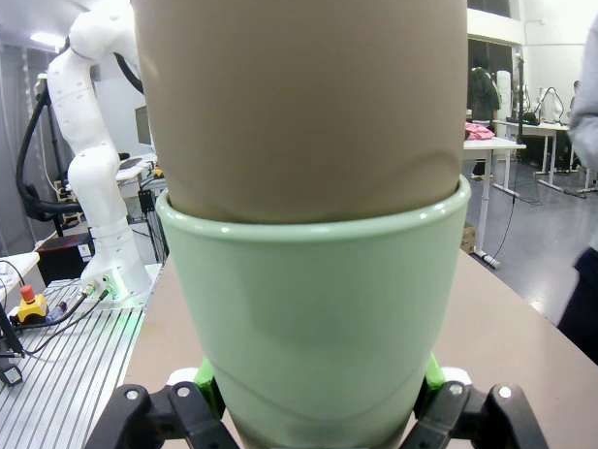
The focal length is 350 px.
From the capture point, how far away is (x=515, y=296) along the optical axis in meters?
0.487

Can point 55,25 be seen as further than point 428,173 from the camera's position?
Yes

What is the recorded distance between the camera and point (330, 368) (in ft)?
0.235

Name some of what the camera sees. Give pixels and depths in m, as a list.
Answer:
- tan-brown cup (300, 102): 0.054 m
- pale green cup (310, 315): 0.065 m

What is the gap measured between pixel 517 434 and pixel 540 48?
616.6 cm

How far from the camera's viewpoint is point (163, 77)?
0.188 ft

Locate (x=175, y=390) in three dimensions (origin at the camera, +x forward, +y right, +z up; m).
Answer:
(0.091, -0.036, -0.049)

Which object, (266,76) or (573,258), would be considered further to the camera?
(573,258)

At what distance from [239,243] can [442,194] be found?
41 mm

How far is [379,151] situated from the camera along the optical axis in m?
0.058

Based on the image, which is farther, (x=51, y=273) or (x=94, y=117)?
(x=51, y=273)

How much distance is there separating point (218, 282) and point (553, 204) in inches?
174.08

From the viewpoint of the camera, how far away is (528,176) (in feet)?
14.660

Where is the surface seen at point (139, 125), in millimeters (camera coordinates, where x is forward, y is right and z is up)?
(3123, -1578, 990)

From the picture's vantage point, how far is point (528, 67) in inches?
174.79

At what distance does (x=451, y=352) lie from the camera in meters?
0.399

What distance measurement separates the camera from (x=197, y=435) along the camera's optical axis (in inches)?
2.91

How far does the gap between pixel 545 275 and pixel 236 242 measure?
8.740 ft
